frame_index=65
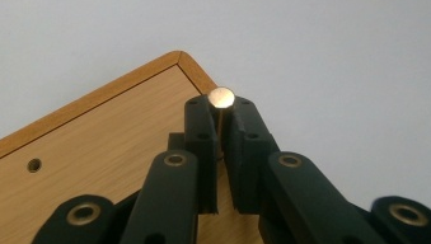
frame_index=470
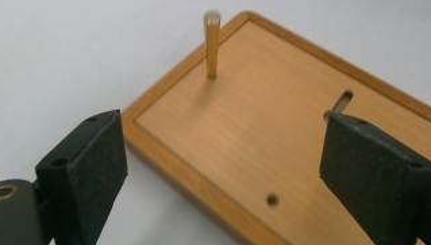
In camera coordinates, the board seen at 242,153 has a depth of 0.164 m.
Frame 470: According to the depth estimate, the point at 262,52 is 0.206 m from the camera.
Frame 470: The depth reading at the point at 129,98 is 0.183 m.
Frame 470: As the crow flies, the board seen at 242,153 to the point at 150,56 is 0.095 m.
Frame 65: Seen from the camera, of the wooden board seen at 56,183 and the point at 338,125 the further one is the point at 338,125.
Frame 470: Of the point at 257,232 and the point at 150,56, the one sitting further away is the point at 150,56.
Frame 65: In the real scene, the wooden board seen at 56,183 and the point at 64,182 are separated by 0.004 m, point to point.
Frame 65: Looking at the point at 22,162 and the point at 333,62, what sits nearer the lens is the point at 22,162.
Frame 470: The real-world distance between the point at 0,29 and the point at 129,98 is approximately 0.117 m.
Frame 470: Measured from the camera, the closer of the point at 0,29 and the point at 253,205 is the point at 253,205.
